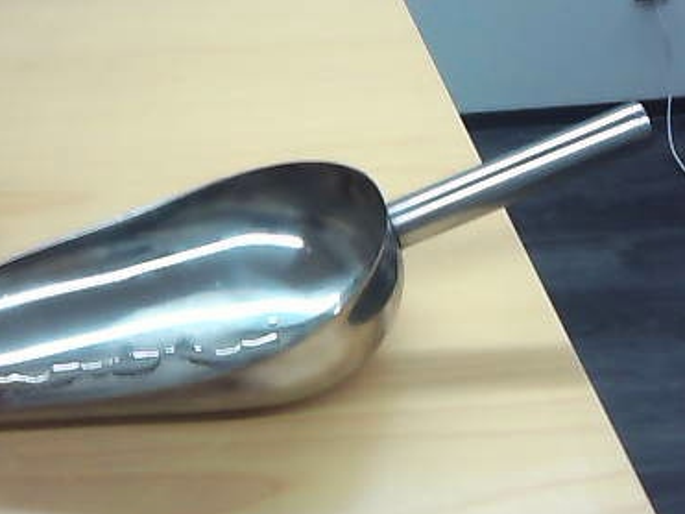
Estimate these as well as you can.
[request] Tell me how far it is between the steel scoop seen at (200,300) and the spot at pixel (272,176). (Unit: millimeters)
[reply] 61 millimeters or so.
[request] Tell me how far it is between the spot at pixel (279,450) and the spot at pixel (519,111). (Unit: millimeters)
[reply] 1939 millimeters or so.
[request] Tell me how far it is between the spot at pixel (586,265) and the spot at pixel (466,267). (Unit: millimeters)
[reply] 1393 millimeters or so.
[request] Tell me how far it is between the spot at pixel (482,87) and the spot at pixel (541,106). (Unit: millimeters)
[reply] 176 millimeters or so.
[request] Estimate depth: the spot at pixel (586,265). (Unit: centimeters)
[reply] About 169.2 centimeters from the camera.
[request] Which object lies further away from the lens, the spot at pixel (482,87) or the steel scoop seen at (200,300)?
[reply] The more distant is the spot at pixel (482,87).
